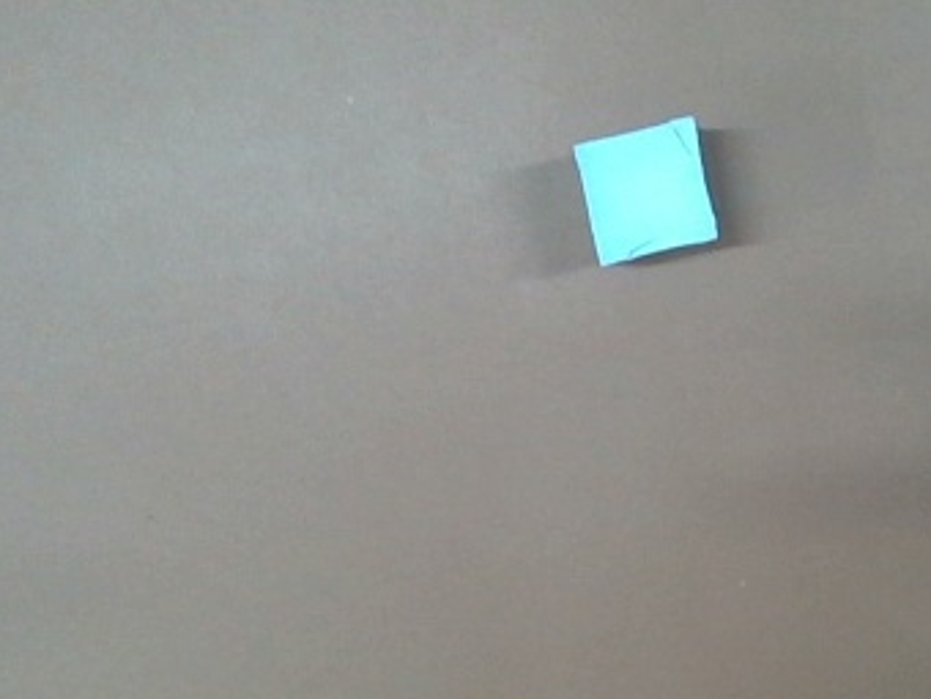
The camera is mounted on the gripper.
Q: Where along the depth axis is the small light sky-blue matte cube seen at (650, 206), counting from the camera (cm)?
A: It's roughly 52.4 centimetres from the lens.
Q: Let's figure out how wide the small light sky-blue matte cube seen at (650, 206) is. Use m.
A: 0.059 metres or so.
